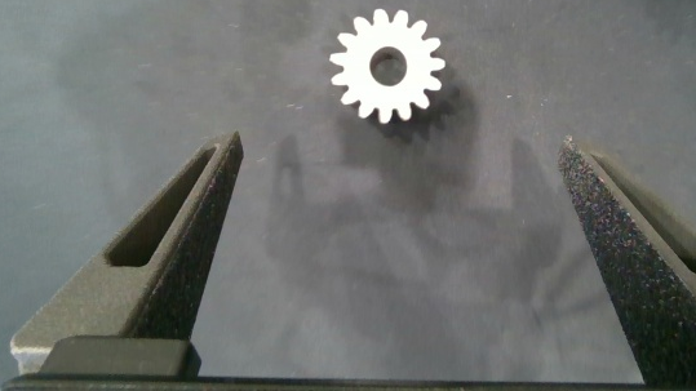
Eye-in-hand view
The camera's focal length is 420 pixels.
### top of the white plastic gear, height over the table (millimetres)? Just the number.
26

